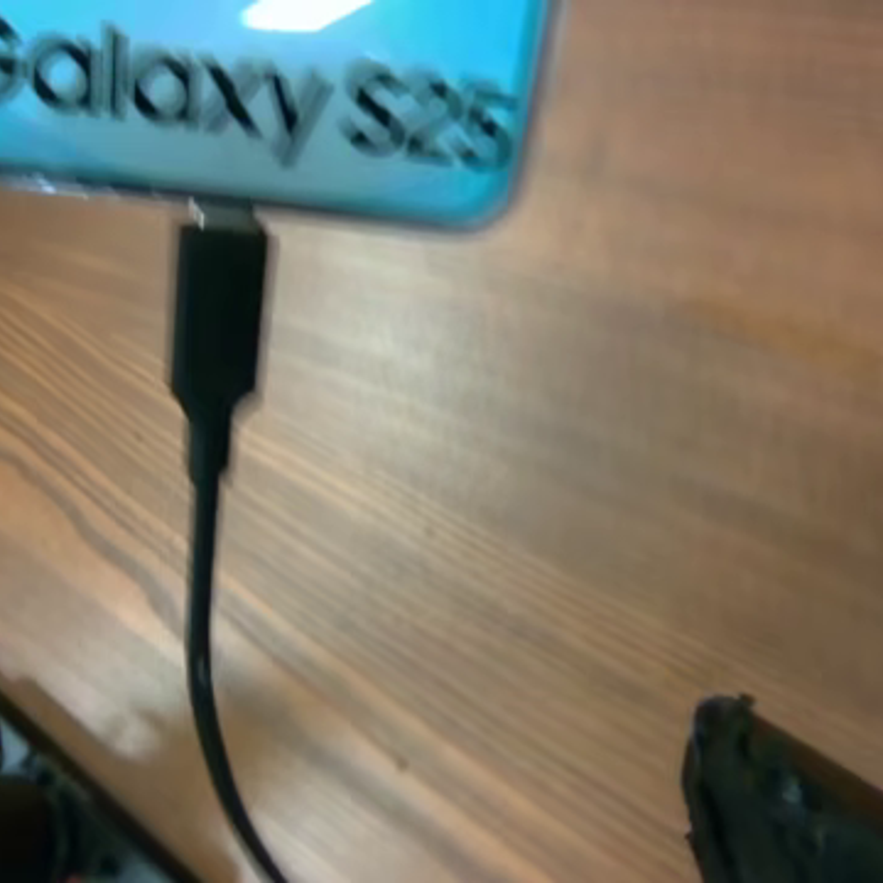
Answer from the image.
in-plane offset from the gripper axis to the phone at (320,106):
left 0.1 in, up 2.7 in
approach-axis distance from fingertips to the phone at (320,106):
0.8 in
